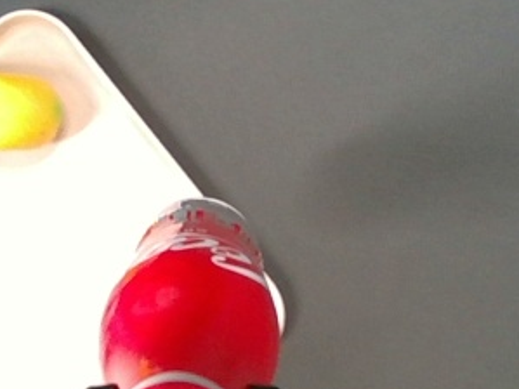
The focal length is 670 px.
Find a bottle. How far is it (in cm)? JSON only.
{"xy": [191, 330], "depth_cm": 14.9}
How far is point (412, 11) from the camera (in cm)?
39.3
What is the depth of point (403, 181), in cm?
40.7
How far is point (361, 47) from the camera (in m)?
0.399
